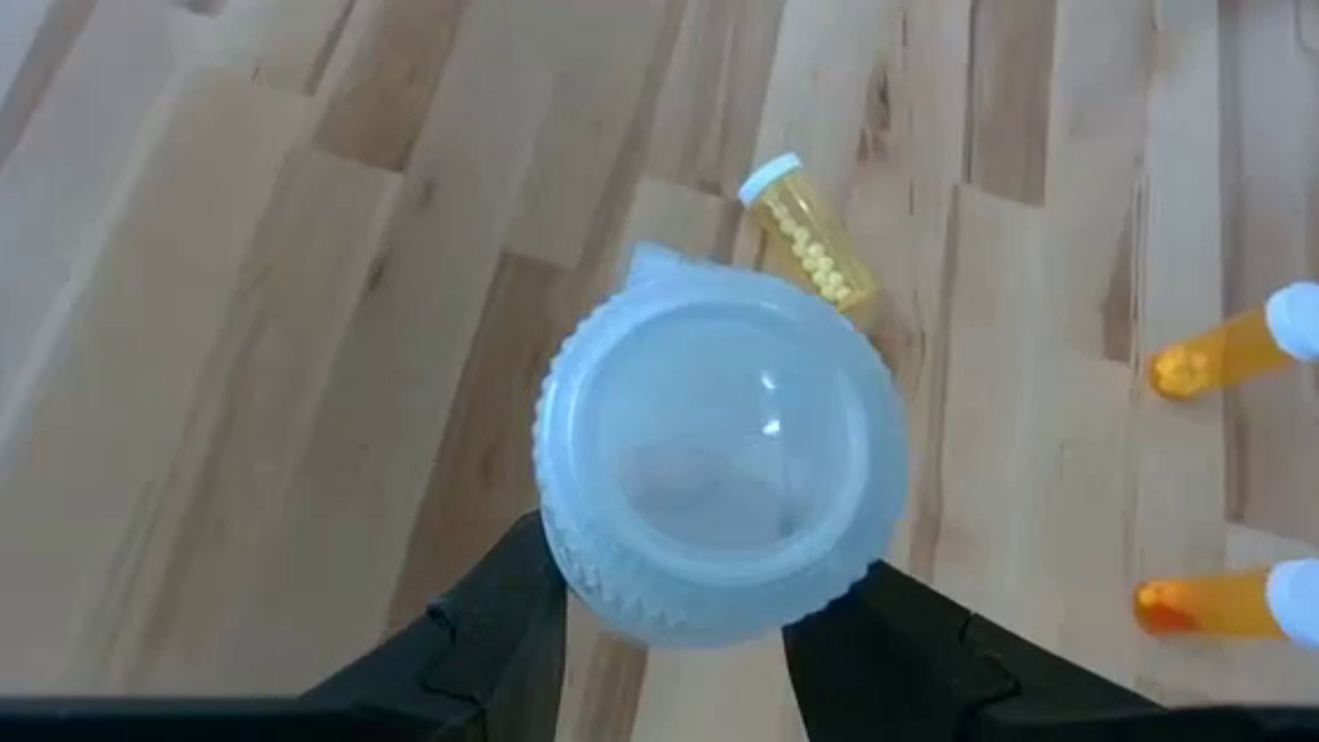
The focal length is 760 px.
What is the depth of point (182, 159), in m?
0.279
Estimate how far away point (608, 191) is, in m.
0.302
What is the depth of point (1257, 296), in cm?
33.5
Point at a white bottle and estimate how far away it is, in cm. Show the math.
Pixel: (717, 473)
Edges: (537, 415), (902, 510)
Size in pixels = √((902 - 537)² + (510 - 415)²) = 377 px
Actual size ≈ 3.8 cm
Distance = focal length × actual size / size in pixels = 760 × 3.8 / 377 = 7.7 cm
